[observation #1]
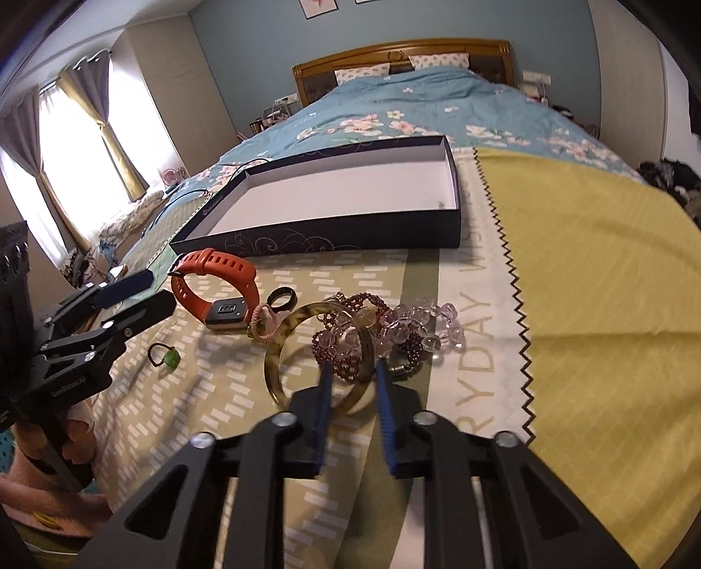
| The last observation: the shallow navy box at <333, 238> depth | 20.0 centimeters. |
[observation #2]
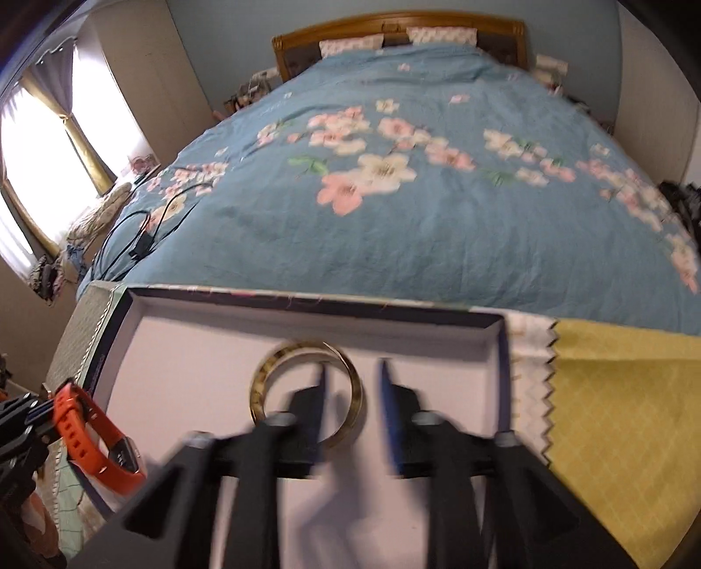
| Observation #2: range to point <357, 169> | 36.2 centimeters. |
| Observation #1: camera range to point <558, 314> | 12.3 centimeters. |
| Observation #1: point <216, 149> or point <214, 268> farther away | Point <216, 149>. |
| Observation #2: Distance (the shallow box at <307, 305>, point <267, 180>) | 32.1 centimeters. |
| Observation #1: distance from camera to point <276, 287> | 20.0 centimeters. |
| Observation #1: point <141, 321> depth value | 12.6 centimeters. |
